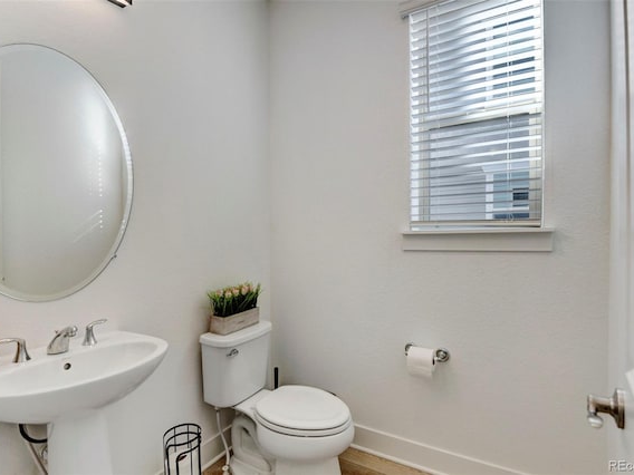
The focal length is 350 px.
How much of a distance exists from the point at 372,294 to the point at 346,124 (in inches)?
38.0

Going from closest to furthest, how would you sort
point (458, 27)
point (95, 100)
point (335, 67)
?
1. point (95, 100)
2. point (458, 27)
3. point (335, 67)

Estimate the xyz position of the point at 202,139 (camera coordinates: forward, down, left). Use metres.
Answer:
(1.81, -0.50, 0.58)

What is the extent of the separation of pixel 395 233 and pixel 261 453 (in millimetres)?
1293

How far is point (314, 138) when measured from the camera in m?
2.10

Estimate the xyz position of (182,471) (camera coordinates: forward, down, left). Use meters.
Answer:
(1.53, 1.01, 0.58)

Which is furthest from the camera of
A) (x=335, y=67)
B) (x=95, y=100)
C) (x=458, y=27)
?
(x=335, y=67)

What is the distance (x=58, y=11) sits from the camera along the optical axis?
1.26 metres

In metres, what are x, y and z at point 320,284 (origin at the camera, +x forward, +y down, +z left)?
(2.10, 0.28, -0.03)

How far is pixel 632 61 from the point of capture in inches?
22.0

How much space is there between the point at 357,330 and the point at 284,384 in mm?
668

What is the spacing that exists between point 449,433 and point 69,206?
6.35ft

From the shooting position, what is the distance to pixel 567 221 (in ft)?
4.73

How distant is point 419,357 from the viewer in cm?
167

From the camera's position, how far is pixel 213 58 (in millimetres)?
1880

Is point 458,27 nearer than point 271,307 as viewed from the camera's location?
Yes

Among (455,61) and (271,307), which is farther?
(271,307)

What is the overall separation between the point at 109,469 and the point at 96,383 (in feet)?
1.30

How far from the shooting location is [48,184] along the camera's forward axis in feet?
4.15

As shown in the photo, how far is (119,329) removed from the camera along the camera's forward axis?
1.44 meters

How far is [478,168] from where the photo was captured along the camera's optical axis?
1.65 metres

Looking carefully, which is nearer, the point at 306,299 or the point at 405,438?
the point at 405,438

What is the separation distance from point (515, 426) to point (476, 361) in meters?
0.31
